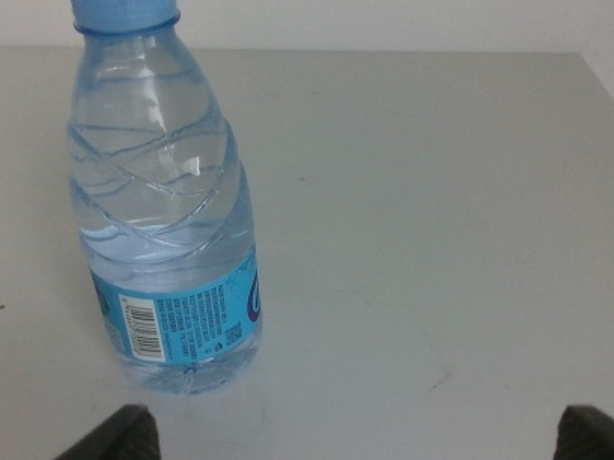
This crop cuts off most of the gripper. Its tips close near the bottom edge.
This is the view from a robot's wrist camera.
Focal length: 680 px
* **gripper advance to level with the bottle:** 12.1 cm.
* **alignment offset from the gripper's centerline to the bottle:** 6.1 cm to the left; 2.2 cm up.
